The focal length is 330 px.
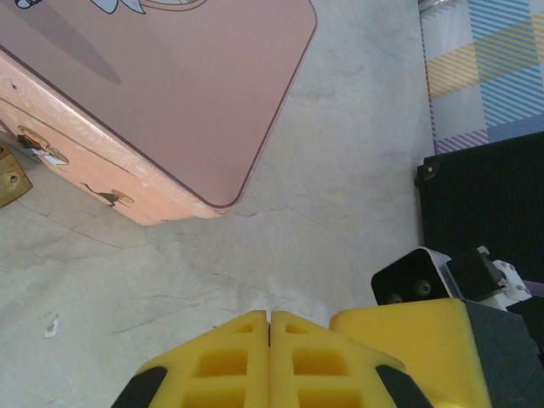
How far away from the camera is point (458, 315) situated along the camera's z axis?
89 millimetres

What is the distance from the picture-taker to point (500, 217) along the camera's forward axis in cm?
42.5

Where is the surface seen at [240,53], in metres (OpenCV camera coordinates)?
(-0.014, -0.080, 0.177)

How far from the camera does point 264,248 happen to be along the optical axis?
288mm

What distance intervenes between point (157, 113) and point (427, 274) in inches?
5.98

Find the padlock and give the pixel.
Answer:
(9, 179)

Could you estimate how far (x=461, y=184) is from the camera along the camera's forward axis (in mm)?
463

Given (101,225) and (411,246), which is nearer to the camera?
(101,225)

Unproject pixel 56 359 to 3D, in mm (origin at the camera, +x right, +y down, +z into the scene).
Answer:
(-111, 82, 174)

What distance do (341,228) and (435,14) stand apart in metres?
0.599

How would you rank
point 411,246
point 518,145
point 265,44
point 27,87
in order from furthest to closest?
point 411,246 > point 518,145 > point 265,44 > point 27,87

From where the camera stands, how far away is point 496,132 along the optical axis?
597 mm

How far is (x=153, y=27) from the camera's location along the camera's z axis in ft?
0.472

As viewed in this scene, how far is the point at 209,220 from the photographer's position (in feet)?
0.829

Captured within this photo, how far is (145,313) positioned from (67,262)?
0.056m

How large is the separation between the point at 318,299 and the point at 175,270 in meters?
0.158

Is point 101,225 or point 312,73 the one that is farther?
point 312,73

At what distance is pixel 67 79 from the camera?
0.117 metres
